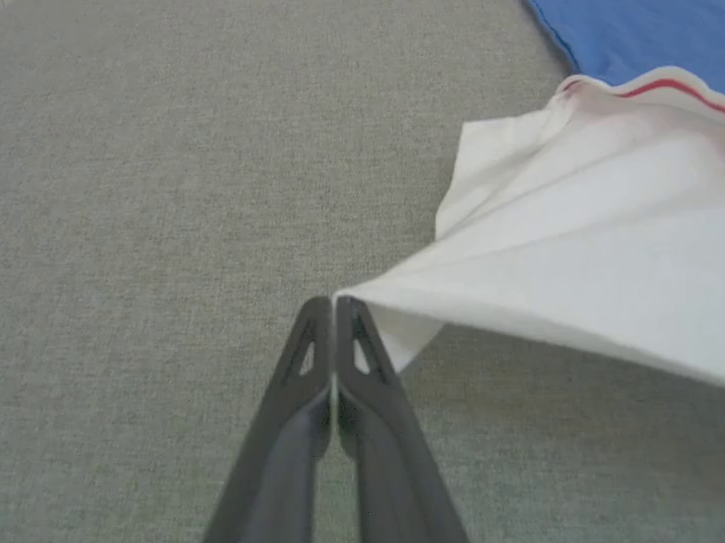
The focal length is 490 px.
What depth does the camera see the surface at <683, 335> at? About 4.9 in.
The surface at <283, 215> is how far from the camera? About 7.7 in.
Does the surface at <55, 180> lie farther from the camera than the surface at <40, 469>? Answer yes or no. Yes.
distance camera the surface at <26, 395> About 6.1 in.
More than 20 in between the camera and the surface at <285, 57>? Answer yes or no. No.
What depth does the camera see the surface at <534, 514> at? About 5.5 in.
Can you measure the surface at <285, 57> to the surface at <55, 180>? About 5.2 in.
